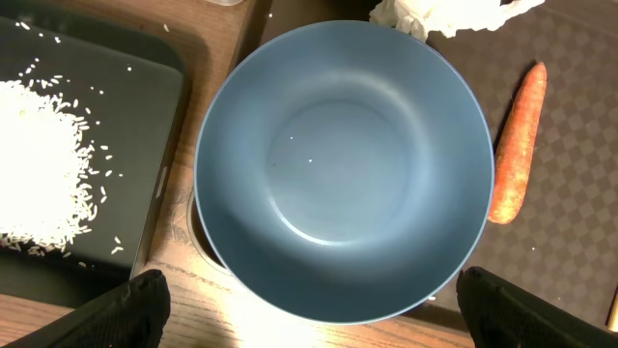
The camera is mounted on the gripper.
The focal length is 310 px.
Does reaching the dark bowl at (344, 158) mean moving the hand left or right?
(A) left
(B) right
(B) right
how far ahead along the gripper direction is the dark bowl
(A) 28.4 centimeters
(B) 16.2 centimeters
(B) 16.2 centimeters
gap between jaw tips and the carrot?
(A) 37.5 centimeters
(B) 22.6 centimeters
(B) 22.6 centimeters
